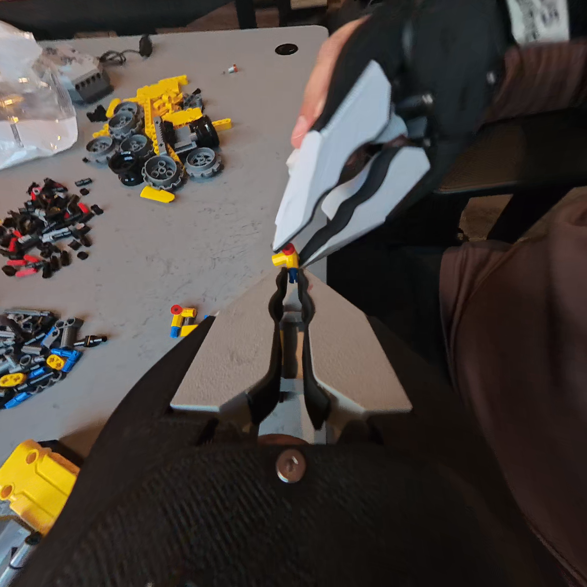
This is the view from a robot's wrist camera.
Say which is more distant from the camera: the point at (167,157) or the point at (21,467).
point at (167,157)

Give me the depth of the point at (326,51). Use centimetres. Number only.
14.2

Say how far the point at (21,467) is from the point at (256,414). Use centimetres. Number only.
15.9

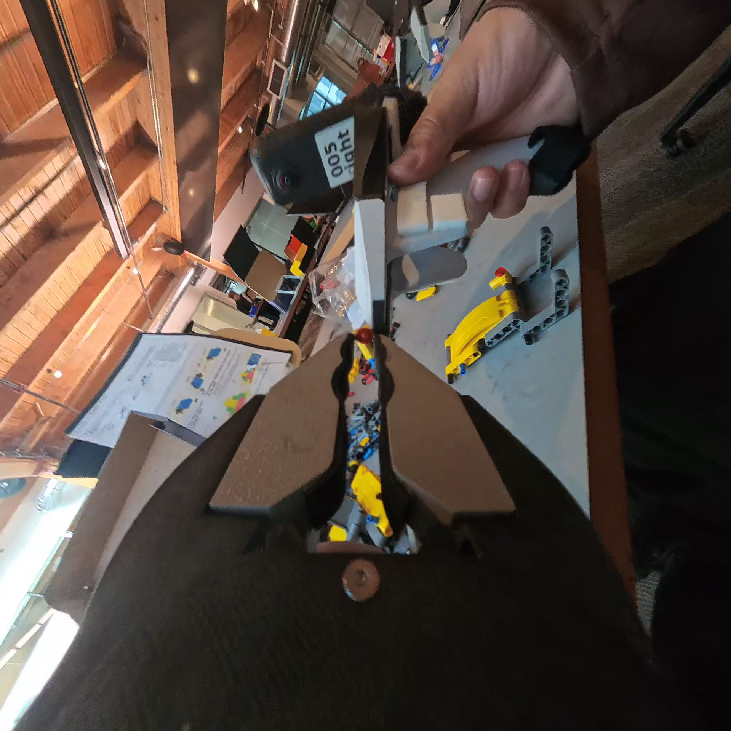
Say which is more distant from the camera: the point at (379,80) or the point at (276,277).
point at (379,80)

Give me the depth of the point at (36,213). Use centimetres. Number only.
342.9

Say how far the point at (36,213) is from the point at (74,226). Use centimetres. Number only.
50.7

